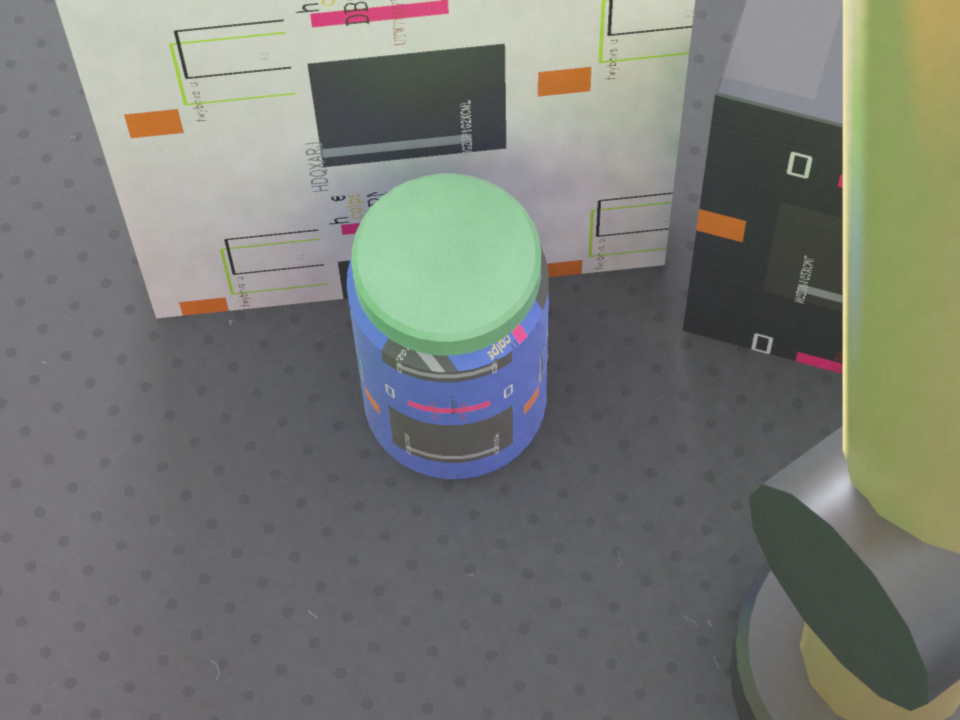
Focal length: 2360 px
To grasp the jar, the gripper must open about 0.067 metres.
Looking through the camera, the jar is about 0.786 metres away.
